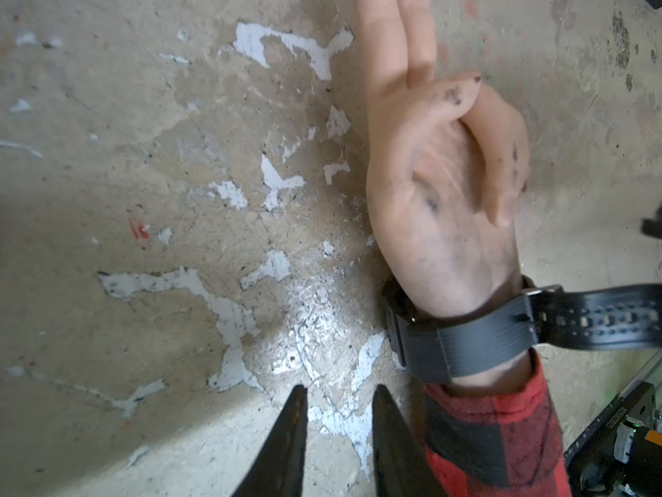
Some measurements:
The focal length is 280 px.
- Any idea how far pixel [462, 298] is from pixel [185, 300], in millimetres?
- Close to 109 millimetres.
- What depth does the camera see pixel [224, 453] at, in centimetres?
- Close to 12.2 centimetres.
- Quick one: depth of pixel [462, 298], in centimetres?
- About 10.7 centimetres from the camera.
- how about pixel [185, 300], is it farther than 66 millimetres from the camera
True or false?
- True.
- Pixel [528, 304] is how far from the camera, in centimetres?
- It's about 11.2 centimetres away.
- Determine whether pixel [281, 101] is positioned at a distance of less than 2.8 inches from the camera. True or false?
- False.
